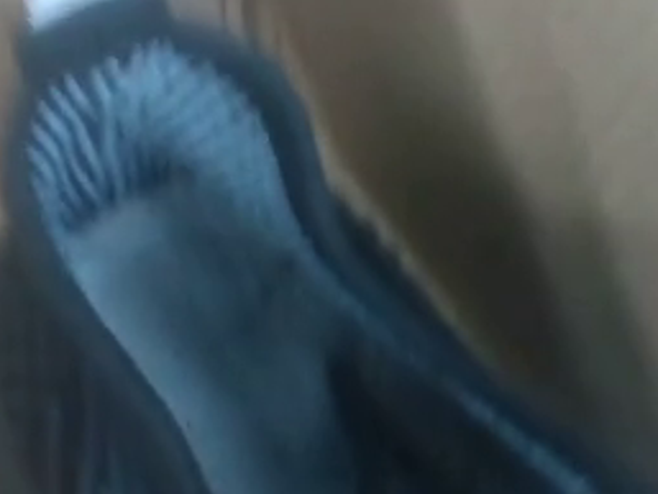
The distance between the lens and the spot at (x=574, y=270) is ten inches.
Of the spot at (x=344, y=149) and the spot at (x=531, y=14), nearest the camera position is the spot at (x=531, y=14).
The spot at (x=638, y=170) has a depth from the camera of nine inches.
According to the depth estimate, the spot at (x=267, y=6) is twelve inches from the camera.
